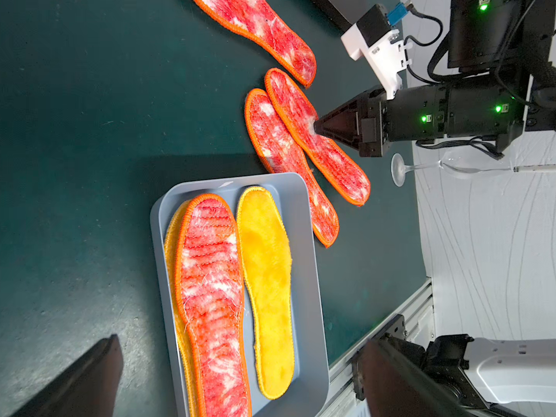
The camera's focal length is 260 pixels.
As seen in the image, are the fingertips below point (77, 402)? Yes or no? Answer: no
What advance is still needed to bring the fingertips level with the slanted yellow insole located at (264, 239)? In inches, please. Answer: approx. 7.4 in
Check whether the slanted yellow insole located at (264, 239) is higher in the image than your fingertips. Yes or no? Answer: yes
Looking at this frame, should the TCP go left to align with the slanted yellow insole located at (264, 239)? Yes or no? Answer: no
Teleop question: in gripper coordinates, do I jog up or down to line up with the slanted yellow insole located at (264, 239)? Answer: down
